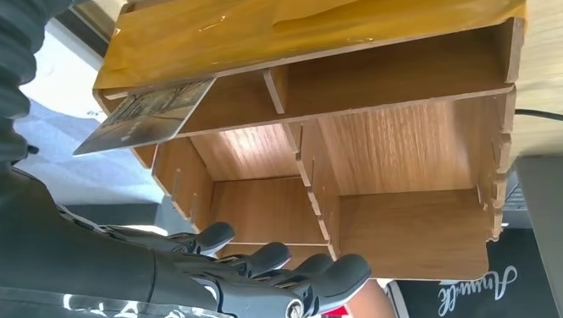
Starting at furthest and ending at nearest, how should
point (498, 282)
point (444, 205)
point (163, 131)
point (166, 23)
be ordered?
point (498, 282)
point (444, 205)
point (166, 23)
point (163, 131)

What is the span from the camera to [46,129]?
2222mm

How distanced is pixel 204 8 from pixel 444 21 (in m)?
0.117

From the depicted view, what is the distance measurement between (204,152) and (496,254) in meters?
0.776

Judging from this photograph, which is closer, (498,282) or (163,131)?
(163,131)

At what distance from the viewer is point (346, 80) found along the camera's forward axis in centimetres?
17.5

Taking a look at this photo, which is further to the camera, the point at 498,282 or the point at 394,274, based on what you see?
the point at 498,282

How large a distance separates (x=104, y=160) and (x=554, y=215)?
2.774 m

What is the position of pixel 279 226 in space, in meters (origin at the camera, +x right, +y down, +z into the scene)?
(-0.001, 0.048, 0.259)

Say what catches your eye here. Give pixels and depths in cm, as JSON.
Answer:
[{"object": "printed card", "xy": [146, 116], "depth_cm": 16.1}]

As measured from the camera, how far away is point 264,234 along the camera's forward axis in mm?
260

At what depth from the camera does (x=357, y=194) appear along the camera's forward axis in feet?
0.900

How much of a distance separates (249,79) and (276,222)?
11.0cm

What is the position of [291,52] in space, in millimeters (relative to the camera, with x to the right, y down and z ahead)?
(4, -45, 156)

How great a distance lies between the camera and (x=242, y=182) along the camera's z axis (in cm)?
28.7

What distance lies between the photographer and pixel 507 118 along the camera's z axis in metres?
0.161

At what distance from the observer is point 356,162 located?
25.3 centimetres

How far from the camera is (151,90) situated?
18.4cm
